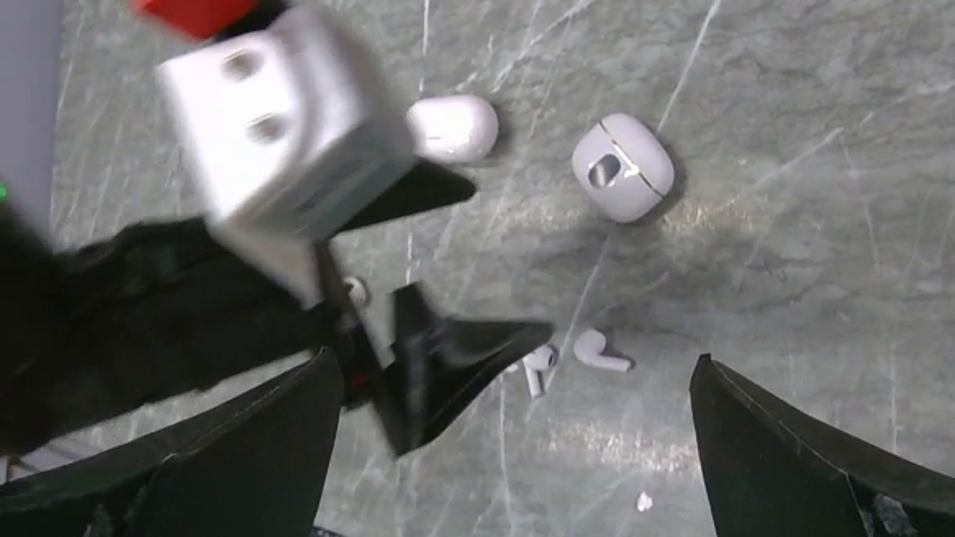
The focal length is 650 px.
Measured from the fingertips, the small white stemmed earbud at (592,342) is 20 cm away.
